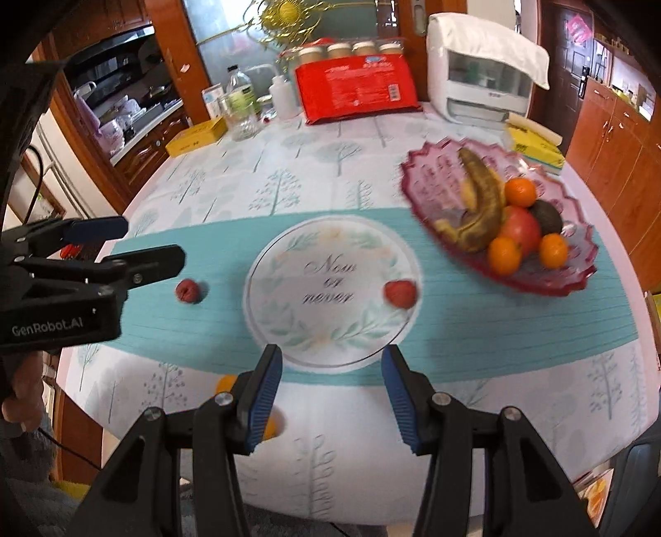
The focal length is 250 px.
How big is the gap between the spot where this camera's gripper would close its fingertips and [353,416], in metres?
0.110

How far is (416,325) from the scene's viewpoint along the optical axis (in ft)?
0.784

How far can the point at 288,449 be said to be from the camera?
0.628 ft

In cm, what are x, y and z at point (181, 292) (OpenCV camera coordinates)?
(-18.3, 1.0, 27.0)

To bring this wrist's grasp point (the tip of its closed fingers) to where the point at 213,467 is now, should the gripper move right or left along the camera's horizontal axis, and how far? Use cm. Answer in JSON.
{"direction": "left", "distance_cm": 3.1}

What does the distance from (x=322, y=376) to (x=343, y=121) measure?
550 mm

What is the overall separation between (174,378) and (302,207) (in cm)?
28.4

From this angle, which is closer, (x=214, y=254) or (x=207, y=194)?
(x=214, y=254)

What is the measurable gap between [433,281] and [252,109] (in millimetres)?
577

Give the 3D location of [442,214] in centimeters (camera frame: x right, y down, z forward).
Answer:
(13.9, -8.7, 28.6)

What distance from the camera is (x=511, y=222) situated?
0.215 metres

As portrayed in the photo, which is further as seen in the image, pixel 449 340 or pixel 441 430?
pixel 449 340

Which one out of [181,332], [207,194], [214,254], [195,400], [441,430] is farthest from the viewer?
[207,194]

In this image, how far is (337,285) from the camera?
276mm

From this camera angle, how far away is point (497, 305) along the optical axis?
233 millimetres

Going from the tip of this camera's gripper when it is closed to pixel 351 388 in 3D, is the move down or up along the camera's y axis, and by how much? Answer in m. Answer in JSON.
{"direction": "down", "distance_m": 0.058}

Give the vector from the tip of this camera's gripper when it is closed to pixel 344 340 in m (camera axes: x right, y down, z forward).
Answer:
(0.012, 0.019, 0.112)

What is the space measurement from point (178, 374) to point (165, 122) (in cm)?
183.1

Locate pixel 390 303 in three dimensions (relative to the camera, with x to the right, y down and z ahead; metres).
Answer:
(0.057, 0.018, 0.239)

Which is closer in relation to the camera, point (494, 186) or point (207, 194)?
point (494, 186)

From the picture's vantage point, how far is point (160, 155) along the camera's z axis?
48.40 inches

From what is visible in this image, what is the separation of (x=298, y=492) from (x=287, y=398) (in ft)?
0.310

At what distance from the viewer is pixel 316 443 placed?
0.193 metres

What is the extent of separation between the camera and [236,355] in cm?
24.7

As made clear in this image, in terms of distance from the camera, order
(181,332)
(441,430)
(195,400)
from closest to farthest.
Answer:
(441,430) < (195,400) < (181,332)

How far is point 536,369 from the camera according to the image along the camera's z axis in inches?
7.41

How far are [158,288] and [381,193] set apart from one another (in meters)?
0.360
